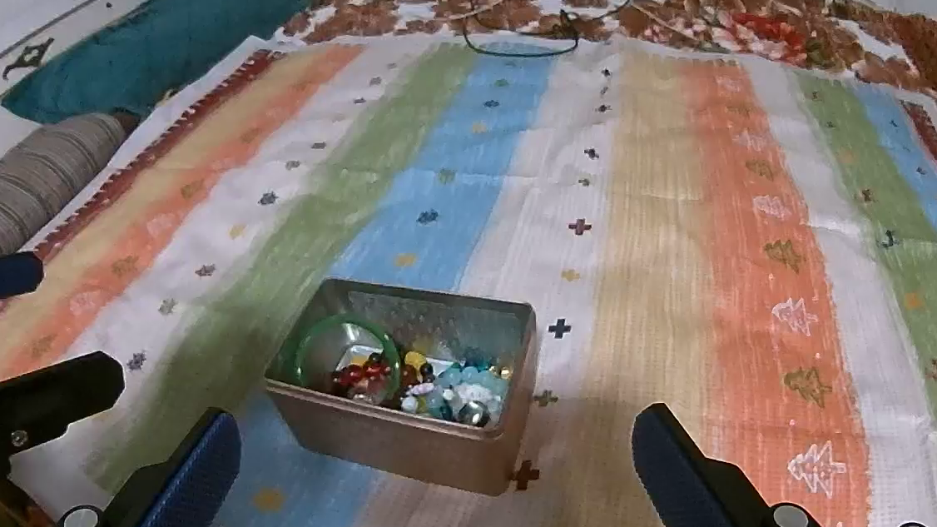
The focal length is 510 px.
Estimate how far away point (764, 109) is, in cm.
56.5
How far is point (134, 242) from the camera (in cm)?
51.7
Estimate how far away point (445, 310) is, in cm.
32.5
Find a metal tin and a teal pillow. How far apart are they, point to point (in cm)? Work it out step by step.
Metal tin: pixel (438, 325), depth ≈ 33.7 cm
Teal pillow: pixel (166, 43), depth ≈ 81.8 cm
Difference across the image ≈ 72.8 cm
Depth difference = 81.8 − 33.7 = 48.1 cm
Distance = √(difference across the image² + depth difference²) = √(72.8² + 48.1²) = 87.3 cm
